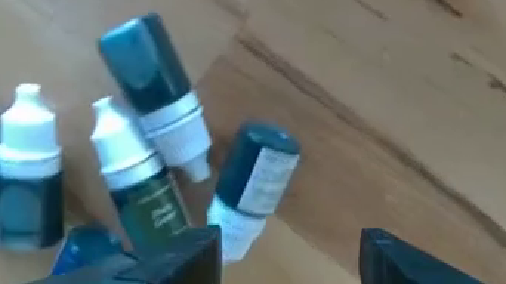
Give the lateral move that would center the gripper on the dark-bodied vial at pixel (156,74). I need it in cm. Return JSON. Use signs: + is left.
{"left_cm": 3.6}

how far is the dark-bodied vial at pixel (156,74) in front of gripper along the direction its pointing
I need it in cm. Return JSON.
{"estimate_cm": 3.3}

